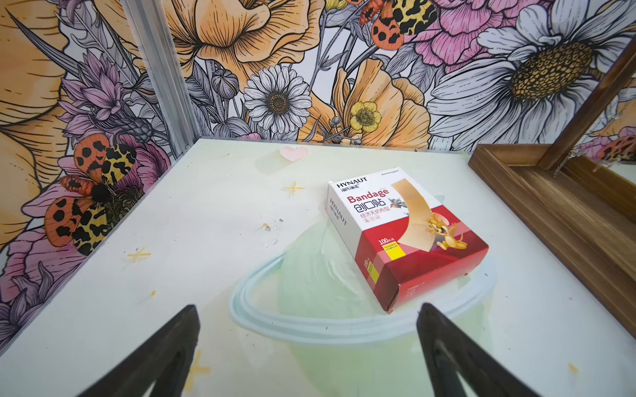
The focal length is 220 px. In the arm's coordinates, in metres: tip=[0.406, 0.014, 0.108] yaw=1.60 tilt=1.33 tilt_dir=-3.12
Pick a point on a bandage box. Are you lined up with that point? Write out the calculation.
Bandage box: pixel (409, 243)
Spot straight below the gripper: (308, 381)
Offset right in the image ≈ 0.092 m
Offset up in the image ≈ 0.085 m
Image right, in the arm's axes = (cos(yaw), sin(yaw)) = (cos(1.60), sin(1.60)) = (-0.029, 1.000)
Image up, in the arm's axes = (-sin(yaw), cos(yaw)) = (-1.000, -0.029)
Move = offset right × image right + offset up × image up = 0.092 × (-0.029, 1.000) + 0.085 × (-1.000, -0.029) = (-0.088, 0.090) m
Target = tip + move = (0.406, 0.014) + (-0.088, 0.090) = (0.318, 0.104) m
Distance to move = √((-0.088)² + 0.090²) = 0.126 m
Lined up (within 0.02 m)? 0.126 ≥ 0.02, so no
